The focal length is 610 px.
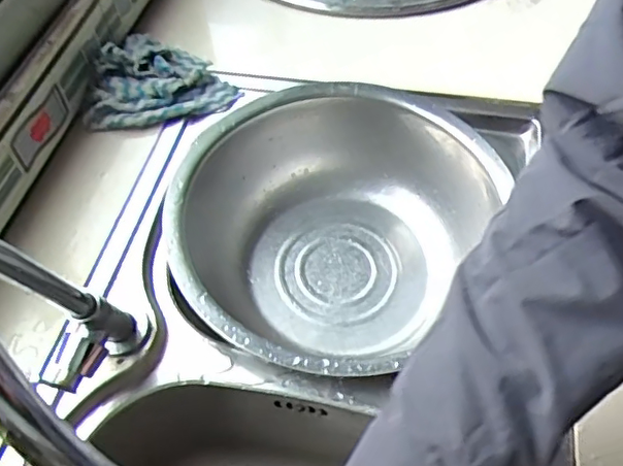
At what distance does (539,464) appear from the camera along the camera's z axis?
31.1cm

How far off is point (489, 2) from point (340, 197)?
320 millimetres

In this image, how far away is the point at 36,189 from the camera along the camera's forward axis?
0.582 m

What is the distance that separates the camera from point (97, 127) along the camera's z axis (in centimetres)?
63.2

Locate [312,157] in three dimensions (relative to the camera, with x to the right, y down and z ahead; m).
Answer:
(0.001, -0.082, 0.653)

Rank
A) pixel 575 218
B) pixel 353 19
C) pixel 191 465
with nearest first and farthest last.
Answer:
pixel 575 218
pixel 191 465
pixel 353 19

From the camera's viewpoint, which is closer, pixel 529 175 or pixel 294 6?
pixel 529 175

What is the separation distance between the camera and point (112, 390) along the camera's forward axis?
47.6 cm

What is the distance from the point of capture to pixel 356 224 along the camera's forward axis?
66.2cm

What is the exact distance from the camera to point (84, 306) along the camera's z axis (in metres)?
0.410

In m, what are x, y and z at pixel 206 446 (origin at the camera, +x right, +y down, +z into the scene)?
(-0.100, 0.205, 0.581)

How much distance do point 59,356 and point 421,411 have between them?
262mm

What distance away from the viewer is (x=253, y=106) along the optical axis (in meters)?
0.610

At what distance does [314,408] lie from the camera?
0.479m

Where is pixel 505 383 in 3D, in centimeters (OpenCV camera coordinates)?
(10.0, 7.7, 31.3)

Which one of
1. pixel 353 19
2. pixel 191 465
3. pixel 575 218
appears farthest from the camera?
pixel 353 19

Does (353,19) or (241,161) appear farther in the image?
(353,19)

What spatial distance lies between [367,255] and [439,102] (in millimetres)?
174

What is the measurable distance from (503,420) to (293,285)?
1.104 ft

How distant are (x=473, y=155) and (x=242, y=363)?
0.932ft

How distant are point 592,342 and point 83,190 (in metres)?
0.476

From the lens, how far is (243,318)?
57.5cm

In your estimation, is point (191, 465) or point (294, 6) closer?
point (191, 465)
